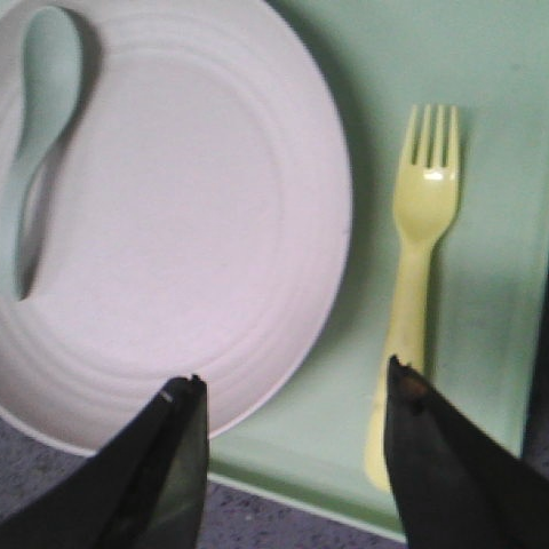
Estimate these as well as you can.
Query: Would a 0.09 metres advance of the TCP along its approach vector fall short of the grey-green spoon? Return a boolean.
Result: true
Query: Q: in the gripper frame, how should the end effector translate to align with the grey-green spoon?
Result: 0.118 metres to the left, 0.072 metres up
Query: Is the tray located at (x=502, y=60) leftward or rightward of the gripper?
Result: right
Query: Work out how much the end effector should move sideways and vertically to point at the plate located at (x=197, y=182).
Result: 0.045 metres to the left, 0.011 metres up
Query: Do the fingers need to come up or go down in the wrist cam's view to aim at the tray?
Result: up
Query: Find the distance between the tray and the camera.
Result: 0.230 metres
